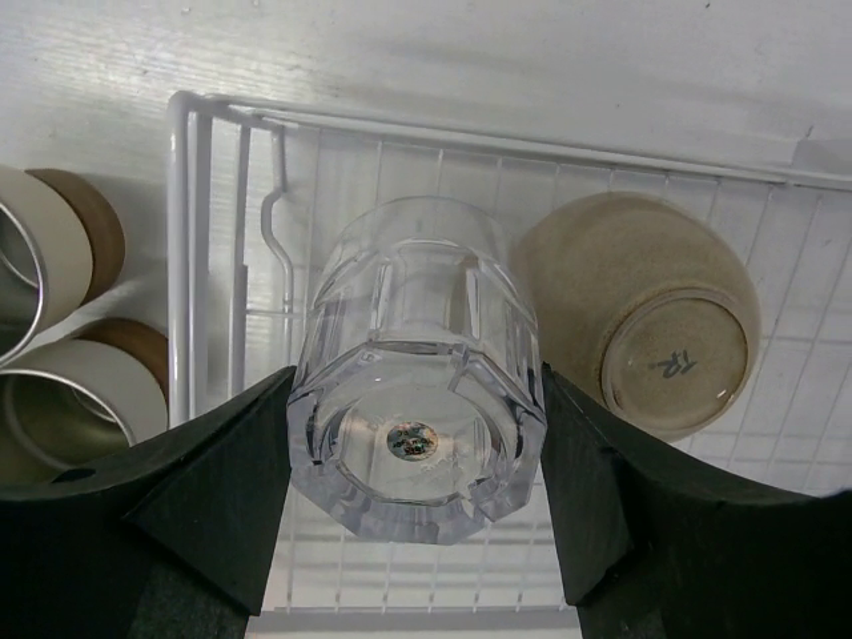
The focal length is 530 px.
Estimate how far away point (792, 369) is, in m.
0.330
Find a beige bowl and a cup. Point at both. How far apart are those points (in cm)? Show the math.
Beige bowl: at (646, 300), depth ~ 18.7 cm
Cup: at (60, 229), depth ~ 20.1 cm
Gap in the image plane ~ 22.3 cm
Depth gap = 20.1 - 18.7 = 1.4 cm
Total distance = sqrt(gap in the image plane**2 + depth gap**2) = sqrt(22.3**2 + 1.4**2) = 22.3 cm
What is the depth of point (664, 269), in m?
0.189
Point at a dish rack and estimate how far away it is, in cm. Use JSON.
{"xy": [270, 179], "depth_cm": 25.9}
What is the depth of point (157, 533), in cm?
7.1
